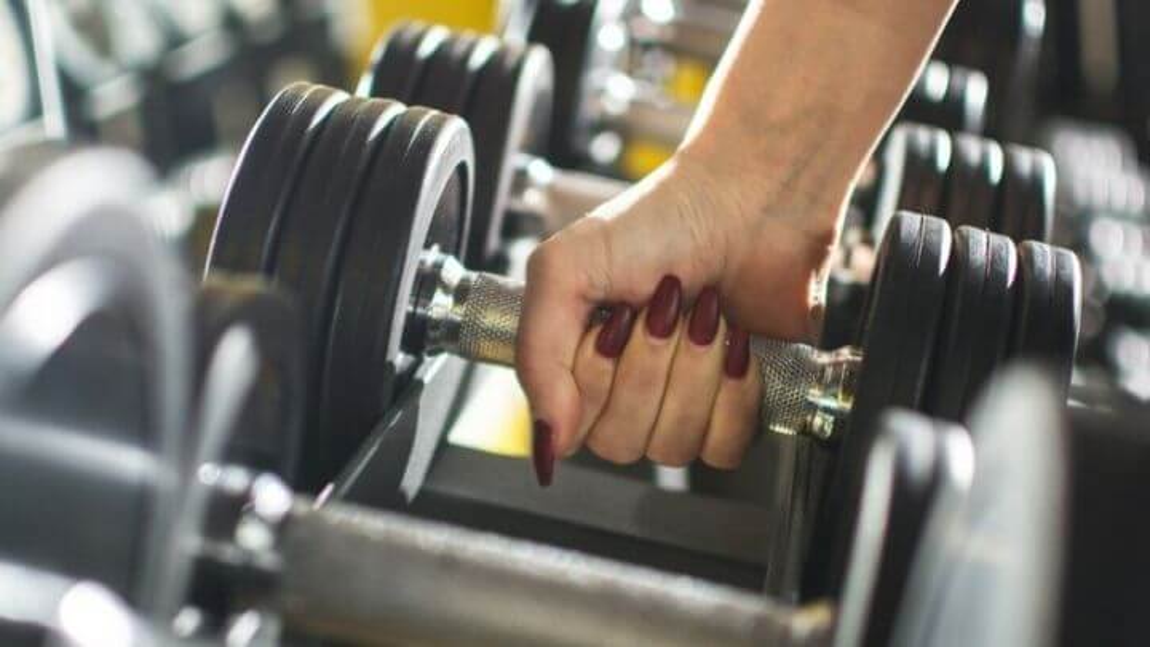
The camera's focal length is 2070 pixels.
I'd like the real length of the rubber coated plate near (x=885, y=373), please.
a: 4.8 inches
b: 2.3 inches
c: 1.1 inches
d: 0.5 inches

a

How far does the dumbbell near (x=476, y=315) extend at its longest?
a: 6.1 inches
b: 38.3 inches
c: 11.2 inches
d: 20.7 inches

c

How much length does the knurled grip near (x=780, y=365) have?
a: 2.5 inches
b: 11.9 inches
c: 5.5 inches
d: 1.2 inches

c

